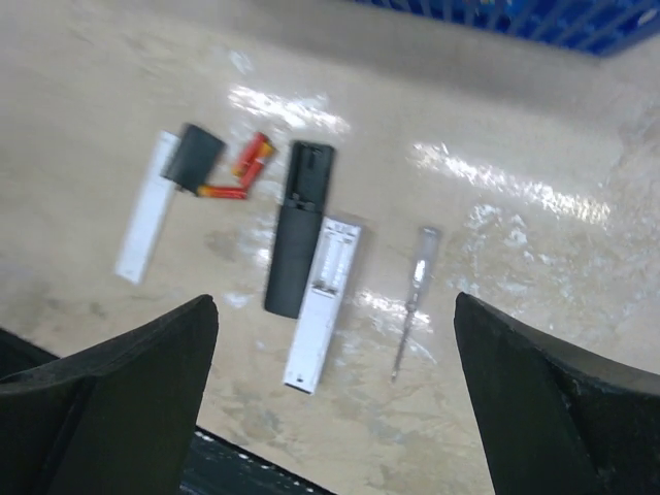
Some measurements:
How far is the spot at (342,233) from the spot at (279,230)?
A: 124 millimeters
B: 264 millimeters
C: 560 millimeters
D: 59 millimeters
D
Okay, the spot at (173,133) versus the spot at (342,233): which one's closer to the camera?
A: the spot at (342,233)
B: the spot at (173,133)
A
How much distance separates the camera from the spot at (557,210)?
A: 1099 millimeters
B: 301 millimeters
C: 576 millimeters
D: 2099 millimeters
B
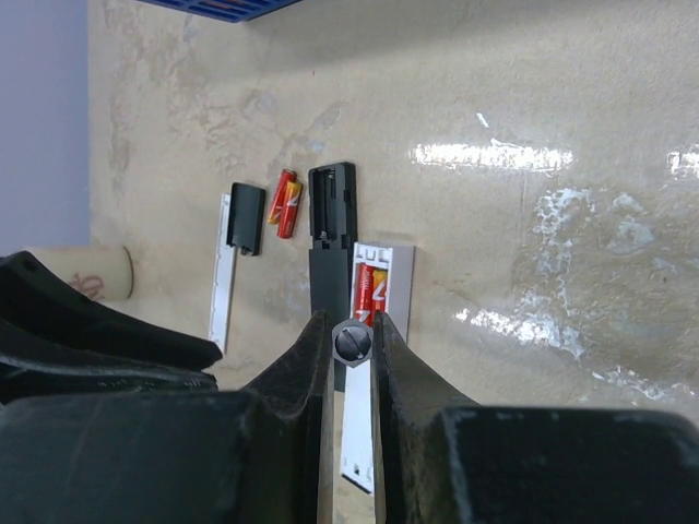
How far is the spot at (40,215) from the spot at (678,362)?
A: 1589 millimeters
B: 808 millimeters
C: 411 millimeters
B
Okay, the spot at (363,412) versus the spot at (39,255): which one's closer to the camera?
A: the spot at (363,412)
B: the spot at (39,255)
A
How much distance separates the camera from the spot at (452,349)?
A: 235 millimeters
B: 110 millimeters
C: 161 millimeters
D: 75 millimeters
A
